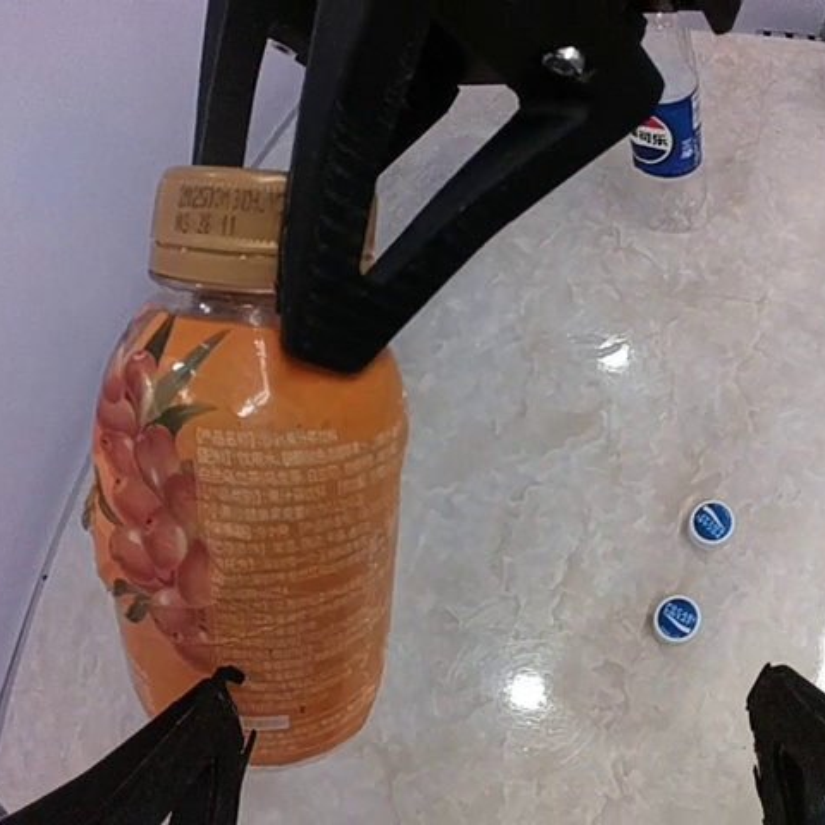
If a hand at the photo's centre reaches for the bottle at [246, 497], does it go right or left?
Left

Seen through the front of a slide of this image, which side holds the bottle at [246, 497], right or left?
Left

